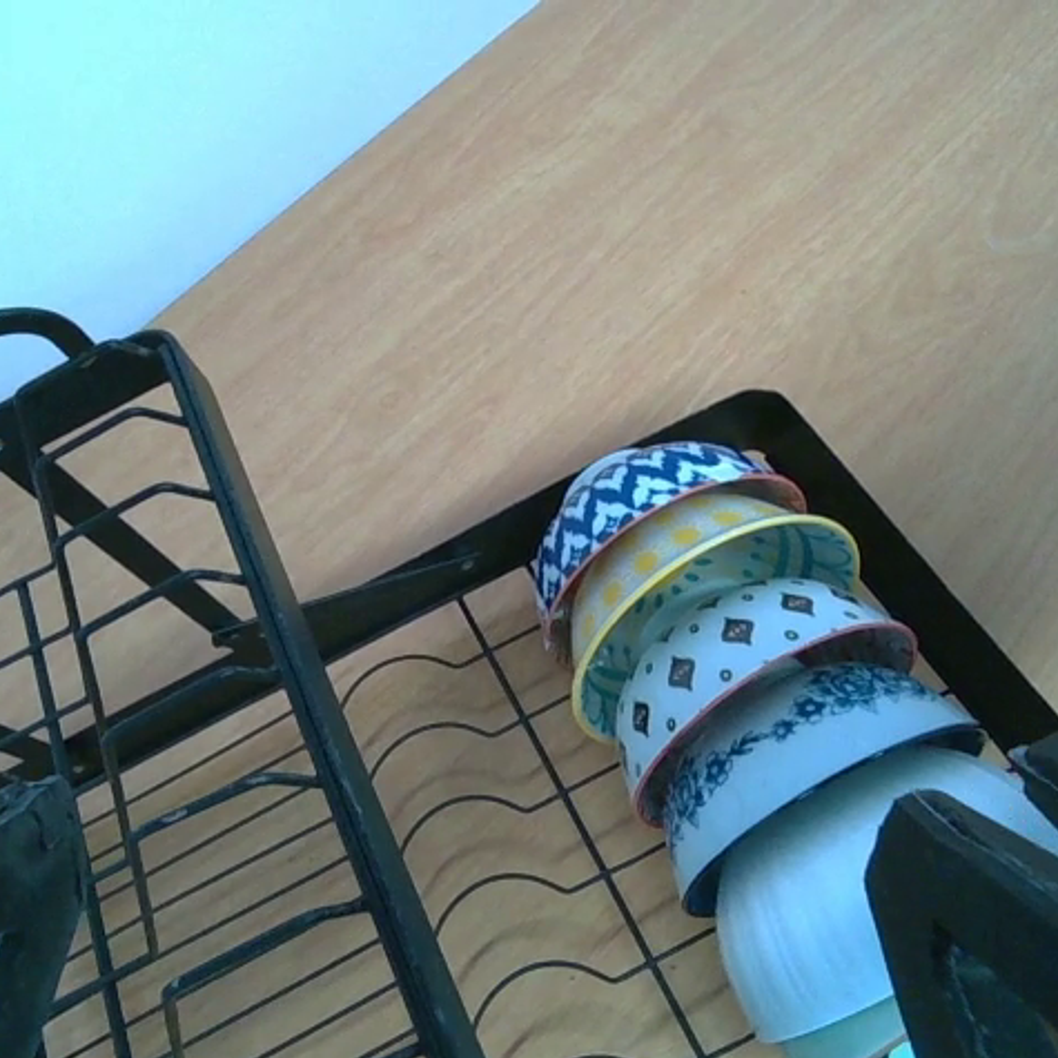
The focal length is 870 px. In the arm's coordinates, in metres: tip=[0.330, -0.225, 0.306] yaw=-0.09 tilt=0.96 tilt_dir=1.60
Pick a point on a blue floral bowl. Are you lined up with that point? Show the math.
Blue floral bowl: at (809, 725)
Where the gripper would land if lowered vertically: (604, 959)
Offset right in the picture: about 0.071 m
Offset up in the picture: about 0.059 m
Picture right, in the arm's axes = (cos(yaw), sin(yaw)) = (cos(-0.09), sin(-0.09)) = (0.996, -0.090)
Picture up, in the arm's axes = (-sin(yaw), cos(yaw)) = (0.090, 0.996)
Move = offset right * picture right + offset up * picture up = 0.071 * (0.996, -0.090) + 0.059 * (0.090, 0.996) = (0.076, 0.052) m
Goal = tip + move = (0.330, -0.225) + (0.076, 0.052) = (0.406, -0.173) m
Distance to move = sqrt(0.076^2 + 0.052^2) = 0.092 m
Lined up (within 0.02 m)? 0.092 >= 0.02, so no
